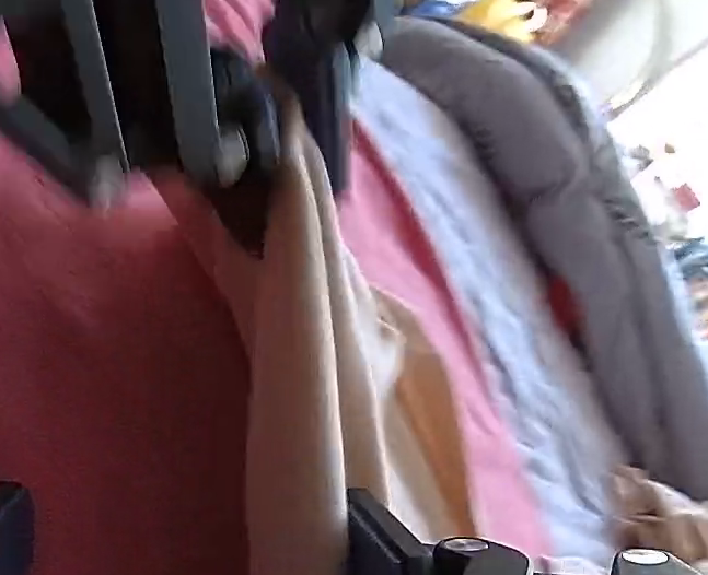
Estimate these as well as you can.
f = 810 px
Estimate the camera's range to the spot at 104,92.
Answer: Approximately 100 mm
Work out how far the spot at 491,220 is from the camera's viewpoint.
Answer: Approximately 908 mm
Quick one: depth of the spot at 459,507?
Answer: Approximately 310 mm
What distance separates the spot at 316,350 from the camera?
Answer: Approximately 137 mm
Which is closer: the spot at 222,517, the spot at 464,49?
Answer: The spot at 222,517
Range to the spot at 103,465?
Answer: Approximately 159 mm
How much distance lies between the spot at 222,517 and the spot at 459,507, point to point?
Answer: Approximately 155 mm
